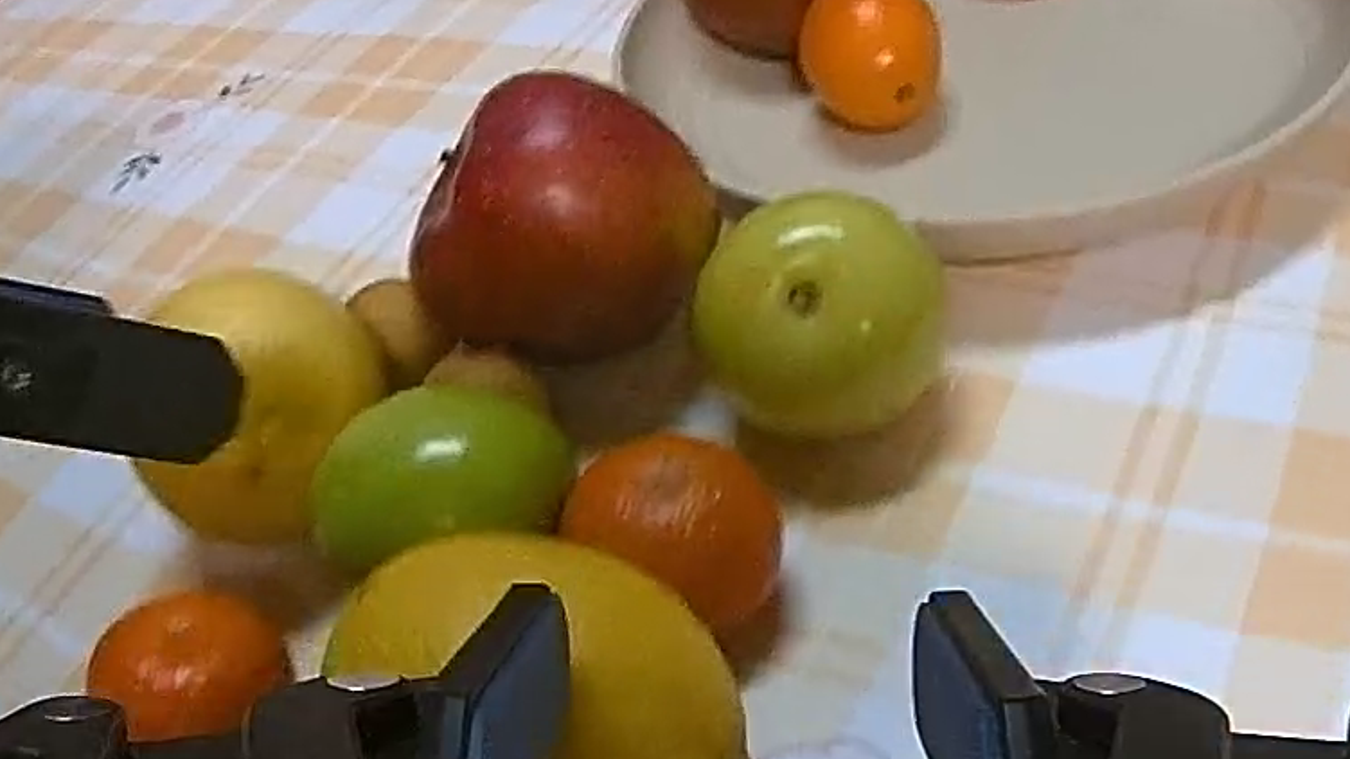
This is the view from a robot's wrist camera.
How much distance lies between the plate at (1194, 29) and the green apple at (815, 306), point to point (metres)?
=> roughly 0.171 metres
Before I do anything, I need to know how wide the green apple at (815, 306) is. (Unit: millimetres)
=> The green apple at (815, 306): about 46 millimetres.
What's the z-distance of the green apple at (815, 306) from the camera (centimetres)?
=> Somewhere near 24.1 centimetres.
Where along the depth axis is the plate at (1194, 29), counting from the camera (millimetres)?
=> Somewhere near 347 millimetres.
